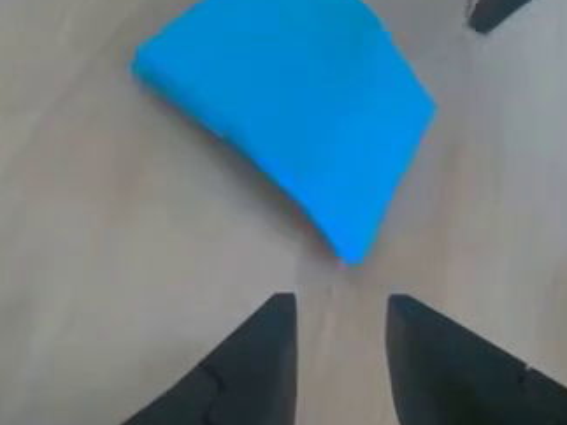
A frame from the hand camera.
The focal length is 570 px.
depth from camera for pixel x=65, y=23
A) 0.219m
B) 0.075m
C) 0.129m

C)

How far is it from pixel x=546, y=250 over to pixel x=279, y=262?
A) 0.317m
B) 0.191m
C) 0.115m

C)

Pixel x=518, y=62 further away than pixel x=546, y=250?
A) No
B) Yes

B)

What's the range from the camera to pixel x=227, y=83?
A) 0.232m
B) 0.047m
C) 0.080m
D) 0.136m

D)

Guess how far pixel x=330, y=151 is from the lens.
A) 0.243m
B) 0.144m

B)

What's the depth of pixel x=279, y=262 in this frame?
A) 0.084m
B) 0.226m
C) 0.138m
D) 0.370m

C)

Can you tell how far pixel x=281, y=132 is from the camera?
A) 0.220m
B) 0.560m
C) 0.138m
D) 0.351m

C)

